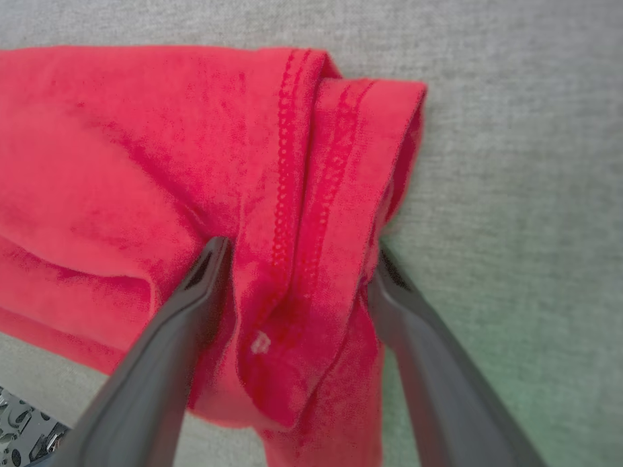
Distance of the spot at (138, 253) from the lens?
Around 10.5 cm
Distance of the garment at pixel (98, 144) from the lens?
Around 11.4 cm
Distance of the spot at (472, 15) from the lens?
Around 8.8 cm
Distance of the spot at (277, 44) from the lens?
Around 10.4 cm
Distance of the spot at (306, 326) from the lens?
Around 9.5 cm
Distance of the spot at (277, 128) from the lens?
Around 8.9 cm
